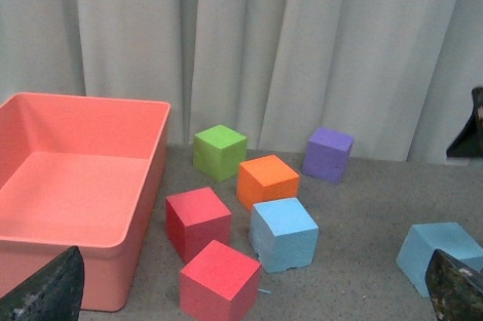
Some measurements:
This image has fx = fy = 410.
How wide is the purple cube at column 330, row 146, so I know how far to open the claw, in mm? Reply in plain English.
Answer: Maybe 64 mm.
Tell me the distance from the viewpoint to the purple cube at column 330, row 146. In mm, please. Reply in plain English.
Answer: The camera is 630 mm from the purple cube at column 330, row 146.
